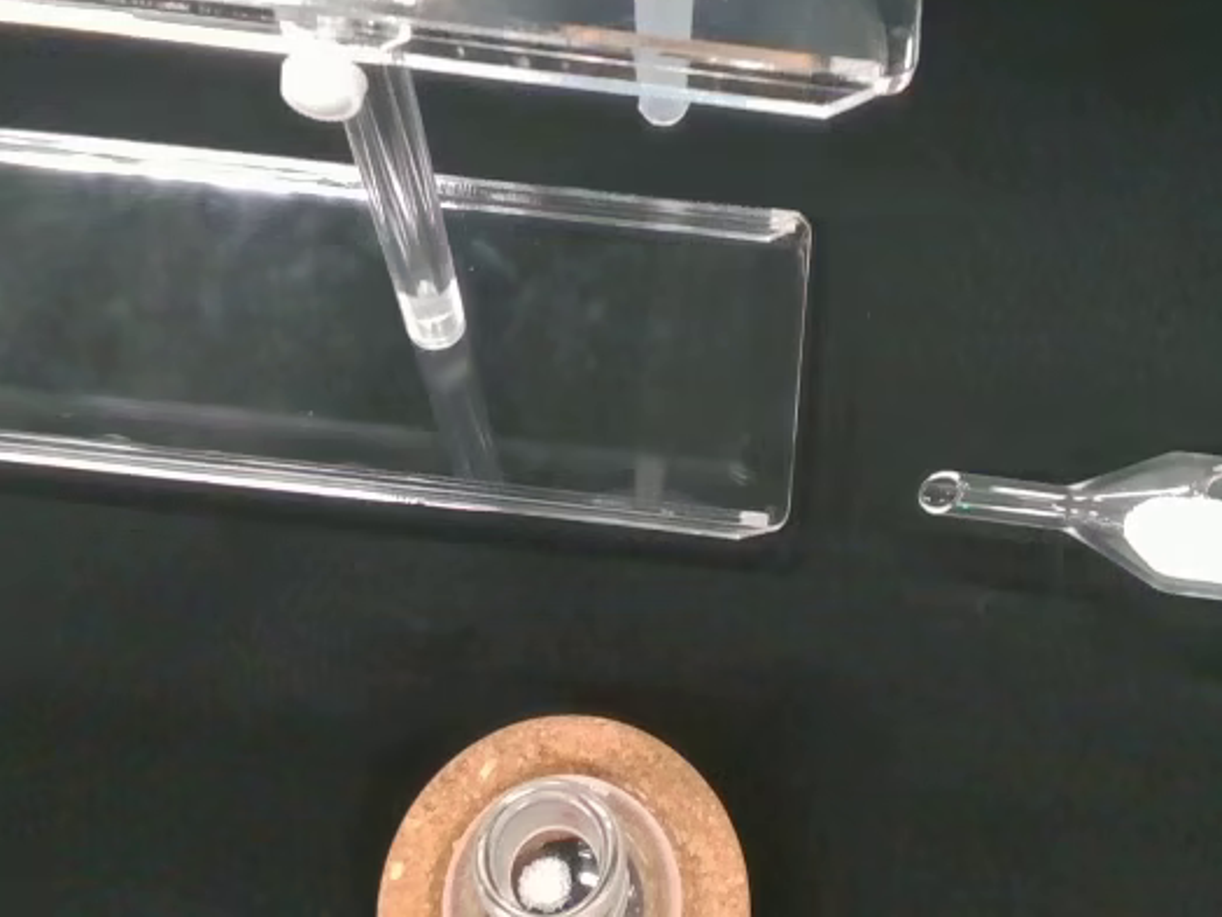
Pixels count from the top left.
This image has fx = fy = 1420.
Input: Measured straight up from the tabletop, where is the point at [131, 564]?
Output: ~0.0cm
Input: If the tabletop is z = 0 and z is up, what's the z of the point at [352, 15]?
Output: ~17.1cm
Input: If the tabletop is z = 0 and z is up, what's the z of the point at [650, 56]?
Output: ~17.1cm
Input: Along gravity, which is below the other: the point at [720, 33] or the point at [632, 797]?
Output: the point at [632, 797]
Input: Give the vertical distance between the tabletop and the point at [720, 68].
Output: ~17.1cm
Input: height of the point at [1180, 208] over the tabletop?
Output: ~0.0cm
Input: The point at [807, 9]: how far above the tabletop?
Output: ~17.6cm
